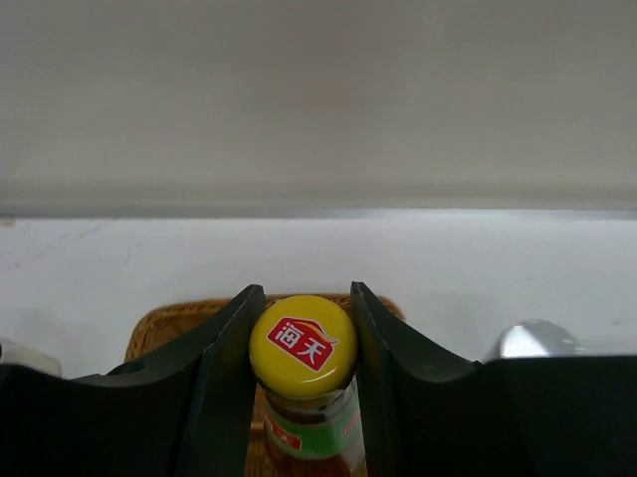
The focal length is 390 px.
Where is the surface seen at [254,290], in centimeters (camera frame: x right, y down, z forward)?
(-2.3, 1.7, 13.4)

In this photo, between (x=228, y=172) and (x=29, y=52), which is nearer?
(x=29, y=52)

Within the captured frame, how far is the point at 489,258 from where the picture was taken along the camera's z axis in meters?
0.49

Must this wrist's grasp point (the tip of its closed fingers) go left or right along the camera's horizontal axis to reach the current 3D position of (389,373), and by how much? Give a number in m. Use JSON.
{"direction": "right", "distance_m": 0.017}

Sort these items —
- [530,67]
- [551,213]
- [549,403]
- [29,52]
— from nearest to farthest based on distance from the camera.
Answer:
1. [549,403]
2. [530,67]
3. [29,52]
4. [551,213]

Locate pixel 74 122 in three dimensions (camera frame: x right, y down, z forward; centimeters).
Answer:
(-29.7, -14.4, 46.7)

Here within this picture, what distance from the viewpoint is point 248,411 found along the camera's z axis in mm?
111

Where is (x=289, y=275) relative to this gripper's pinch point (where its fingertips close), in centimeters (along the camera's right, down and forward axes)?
(-3.5, 2.4, 35.7)

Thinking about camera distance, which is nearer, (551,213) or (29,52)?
(29,52)

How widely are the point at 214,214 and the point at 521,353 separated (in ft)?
1.45

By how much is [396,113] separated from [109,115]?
12.95 inches

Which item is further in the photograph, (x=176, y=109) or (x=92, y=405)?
(x=176, y=109)

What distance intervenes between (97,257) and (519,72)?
57.4cm

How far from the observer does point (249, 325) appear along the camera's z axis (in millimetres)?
114

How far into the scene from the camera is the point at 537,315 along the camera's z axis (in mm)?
441

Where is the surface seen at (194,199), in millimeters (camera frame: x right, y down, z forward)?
(-191, -65, 595)

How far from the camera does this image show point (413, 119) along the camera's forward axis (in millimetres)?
424

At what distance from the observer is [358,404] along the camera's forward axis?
119mm

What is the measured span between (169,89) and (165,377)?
0.42 m

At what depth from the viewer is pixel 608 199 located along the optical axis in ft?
1.67

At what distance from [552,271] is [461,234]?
115 mm

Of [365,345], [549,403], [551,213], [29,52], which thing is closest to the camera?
[549,403]

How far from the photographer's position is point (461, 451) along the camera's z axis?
4.1 cm

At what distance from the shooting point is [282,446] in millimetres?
126

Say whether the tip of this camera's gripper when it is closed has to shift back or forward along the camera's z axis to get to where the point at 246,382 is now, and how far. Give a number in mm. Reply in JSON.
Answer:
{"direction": "back", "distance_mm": 41}

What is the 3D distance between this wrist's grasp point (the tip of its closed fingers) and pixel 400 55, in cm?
29.3

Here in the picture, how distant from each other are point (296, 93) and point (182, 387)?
38.6 centimetres
